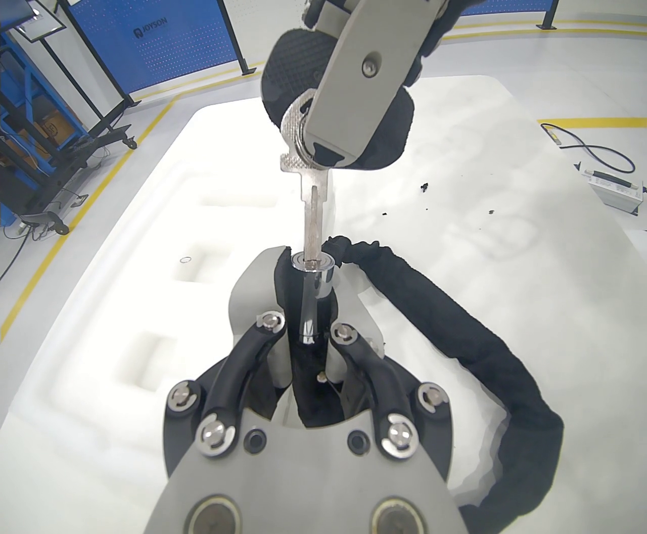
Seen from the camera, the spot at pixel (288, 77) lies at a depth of 0.08 m.
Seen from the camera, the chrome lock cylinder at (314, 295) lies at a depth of 0.10 m.
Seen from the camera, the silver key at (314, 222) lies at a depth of 0.10 m.
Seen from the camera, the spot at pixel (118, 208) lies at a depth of 1.53 m.
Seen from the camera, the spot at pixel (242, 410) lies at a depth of 0.07 m.
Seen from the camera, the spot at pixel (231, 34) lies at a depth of 2.26 m.
